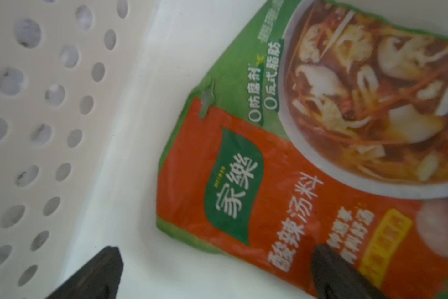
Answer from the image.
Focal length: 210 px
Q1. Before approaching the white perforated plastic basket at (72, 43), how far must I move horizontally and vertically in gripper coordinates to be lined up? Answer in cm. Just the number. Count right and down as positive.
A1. -5.4, -8.2

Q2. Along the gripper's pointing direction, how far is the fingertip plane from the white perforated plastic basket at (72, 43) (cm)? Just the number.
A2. 2.0

